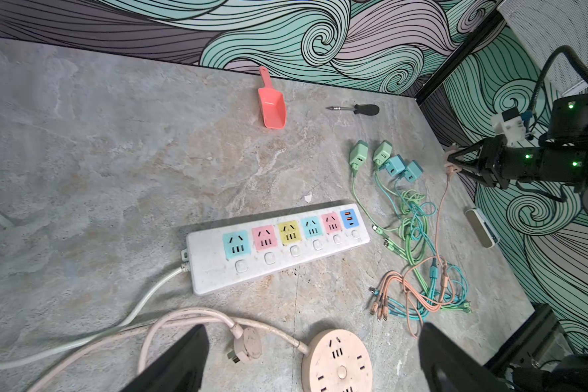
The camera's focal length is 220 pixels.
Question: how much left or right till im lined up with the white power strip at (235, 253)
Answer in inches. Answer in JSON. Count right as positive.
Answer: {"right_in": -4.2}

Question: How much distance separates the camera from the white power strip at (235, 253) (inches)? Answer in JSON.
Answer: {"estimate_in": 12.4}

